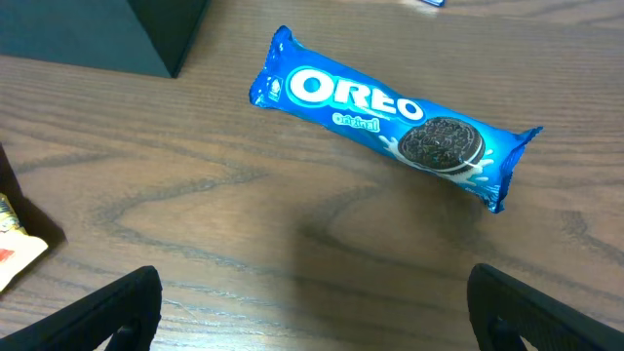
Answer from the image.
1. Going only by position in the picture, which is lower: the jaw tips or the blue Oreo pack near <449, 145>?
the jaw tips
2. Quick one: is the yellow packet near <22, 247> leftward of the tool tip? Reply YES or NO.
YES
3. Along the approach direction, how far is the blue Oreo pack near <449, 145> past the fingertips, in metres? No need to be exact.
0.10 m
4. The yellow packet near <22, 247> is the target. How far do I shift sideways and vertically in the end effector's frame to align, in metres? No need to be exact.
0.17 m to the left and 0.05 m down
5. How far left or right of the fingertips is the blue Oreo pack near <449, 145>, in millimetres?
82 mm to the right
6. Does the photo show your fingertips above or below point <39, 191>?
below
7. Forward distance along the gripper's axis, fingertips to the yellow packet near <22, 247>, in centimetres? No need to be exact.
8 cm
